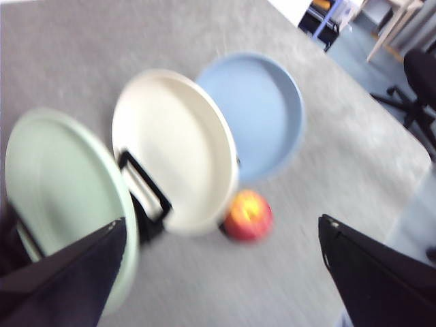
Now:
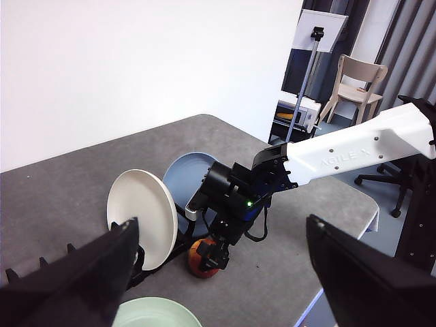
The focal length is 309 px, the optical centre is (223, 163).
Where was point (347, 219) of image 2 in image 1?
[400, 174]
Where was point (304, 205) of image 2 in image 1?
[356, 148]
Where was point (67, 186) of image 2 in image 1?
[43, 58]
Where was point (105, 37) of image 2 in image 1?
out of view
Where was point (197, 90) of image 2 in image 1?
out of view
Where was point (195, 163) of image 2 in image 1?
[251, 73]
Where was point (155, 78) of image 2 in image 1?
out of view
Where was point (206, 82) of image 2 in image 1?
out of view
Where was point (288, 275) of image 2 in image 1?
hidden
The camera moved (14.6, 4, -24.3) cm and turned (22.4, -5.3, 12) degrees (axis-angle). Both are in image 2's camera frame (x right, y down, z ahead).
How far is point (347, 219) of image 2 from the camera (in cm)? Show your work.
Match in image 1: (400, 174)
Lens distortion: small
With the camera's turn undone = (400, 174) rotated by (-22.4, 5.3, -12) degrees = (467, 259)
Disparity in x = 467 - 347 = 120 px
Pixels from centre = 467 - 223 = 244 px
Depth = (focal length * move right - pixels from centre * move ahead) / disparity = (309 * 14.6 - 244 * (-24.3)) / 120 = (4511.4 - (-5929.2)) / 120 = 10440.6 / 120 = 87.0 cm
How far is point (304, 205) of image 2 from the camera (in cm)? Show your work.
Match in image 1: (356, 148)
Lens distortion: small
With the camera's turn undone = (356, 148) rotated by (-22.4, 5.3, -12) degrees = (405, 240)
Disparity in x = 405 - 304 = 101 px
Pixels from centre = 405 - 223 = 182 px
Depth = (focal length * move right - pixels from centre * move ahead) / disparity = (309 * 14.6 - 182 * (-24.3)) / 101 = (4511.4 - (-4422.6)) / 101 = 8934 / 101 = 88.5 cm
